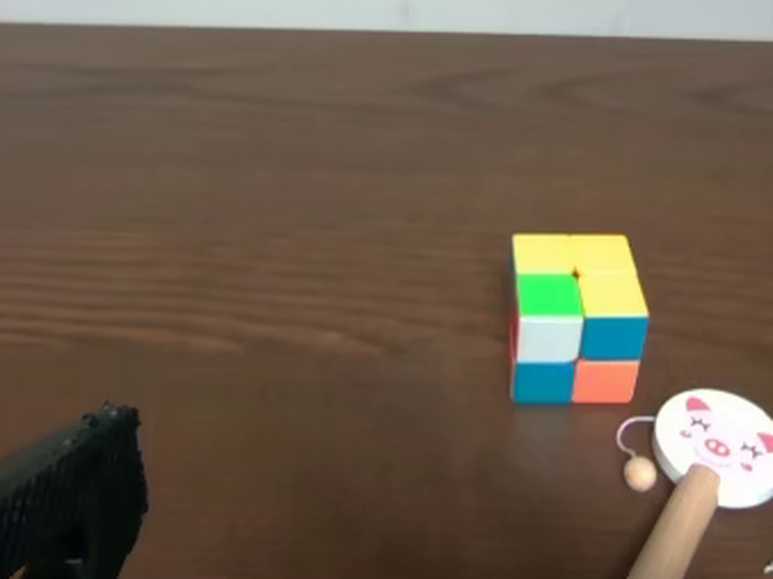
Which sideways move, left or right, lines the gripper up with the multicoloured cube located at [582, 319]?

Right

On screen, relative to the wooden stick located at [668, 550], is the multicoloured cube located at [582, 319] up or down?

Up

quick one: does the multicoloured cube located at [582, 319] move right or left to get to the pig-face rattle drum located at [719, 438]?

Right

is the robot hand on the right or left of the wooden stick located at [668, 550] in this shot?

Left

